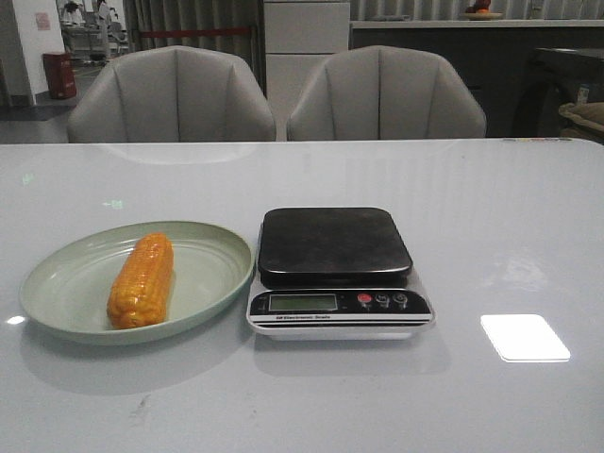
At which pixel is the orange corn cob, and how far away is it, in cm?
(141, 291), 35.1 cm
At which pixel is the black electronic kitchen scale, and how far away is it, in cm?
(332, 273), 39.4 cm
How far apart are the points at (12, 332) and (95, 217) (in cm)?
25.1
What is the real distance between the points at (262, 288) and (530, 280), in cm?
26.3
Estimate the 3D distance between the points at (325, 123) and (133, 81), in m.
0.50
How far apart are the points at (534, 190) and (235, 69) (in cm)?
80.9
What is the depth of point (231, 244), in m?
0.48
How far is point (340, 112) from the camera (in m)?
1.20
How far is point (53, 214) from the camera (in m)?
0.62
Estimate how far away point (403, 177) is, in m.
0.75
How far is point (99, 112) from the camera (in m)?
1.12
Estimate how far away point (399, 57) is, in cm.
122.8
